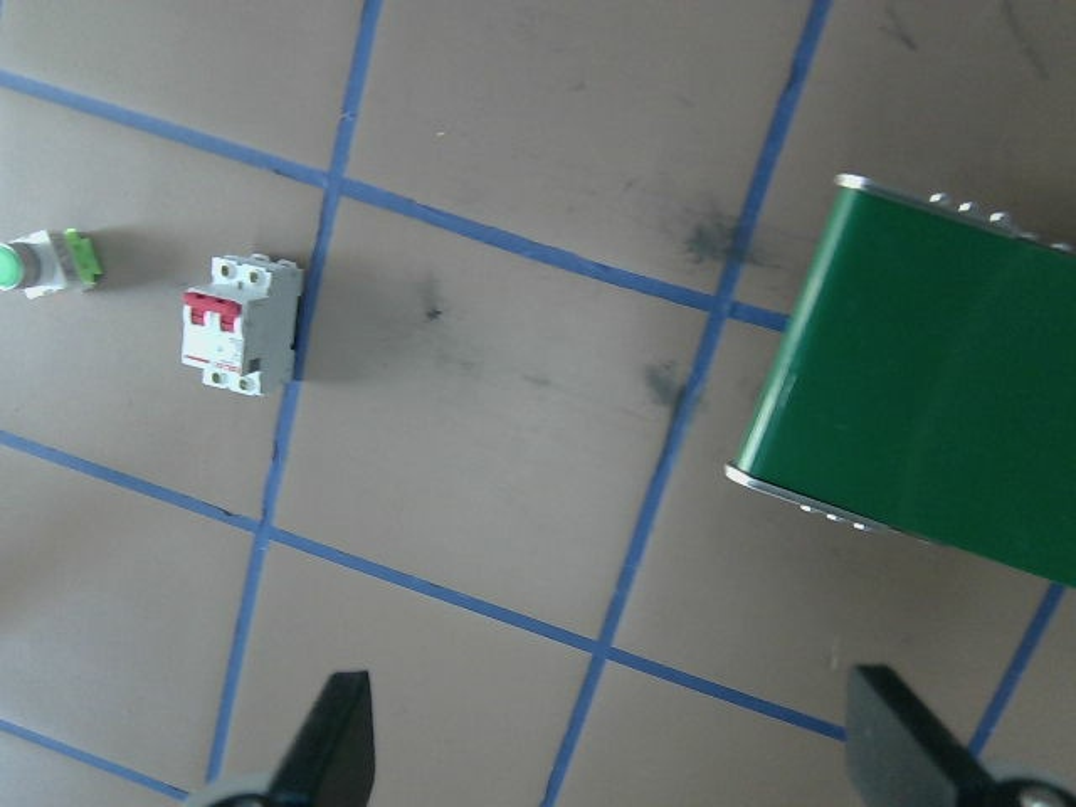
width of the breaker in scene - 7.0 centimeters
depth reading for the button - 46.8 centimeters
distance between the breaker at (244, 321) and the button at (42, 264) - 14.6 centimeters
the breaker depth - 43.2 centimeters
